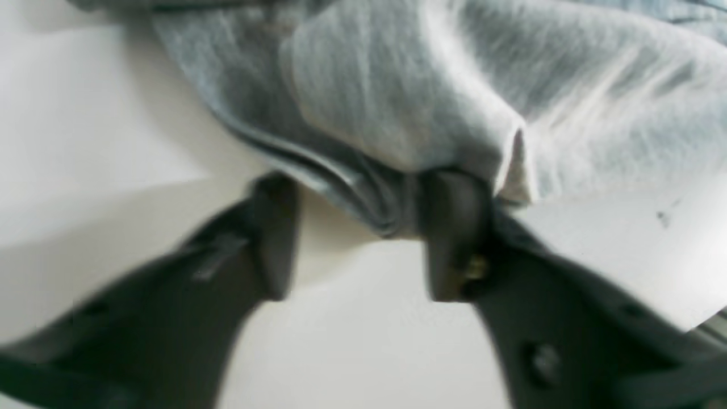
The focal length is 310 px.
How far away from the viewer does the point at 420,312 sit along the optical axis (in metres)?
0.14

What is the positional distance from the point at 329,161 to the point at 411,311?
0.08 m

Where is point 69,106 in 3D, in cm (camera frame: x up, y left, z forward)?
(3.0, 9.0, 9.1)

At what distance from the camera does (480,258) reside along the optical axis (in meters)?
0.08

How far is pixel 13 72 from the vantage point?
86mm

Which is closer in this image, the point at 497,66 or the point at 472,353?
the point at 497,66

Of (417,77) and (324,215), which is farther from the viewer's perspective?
(324,215)

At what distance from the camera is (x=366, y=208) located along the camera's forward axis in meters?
0.10

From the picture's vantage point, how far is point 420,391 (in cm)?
15.5

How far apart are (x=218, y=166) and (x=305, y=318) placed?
7.0 centimetres

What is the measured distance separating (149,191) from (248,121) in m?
0.04

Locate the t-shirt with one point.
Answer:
[454, 85]

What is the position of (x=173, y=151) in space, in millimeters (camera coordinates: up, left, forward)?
(18, 64, 100)

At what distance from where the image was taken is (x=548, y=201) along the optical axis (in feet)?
0.47

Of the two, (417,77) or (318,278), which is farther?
(318,278)

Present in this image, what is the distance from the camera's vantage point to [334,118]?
9.3 centimetres

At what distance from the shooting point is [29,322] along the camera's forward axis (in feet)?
0.35
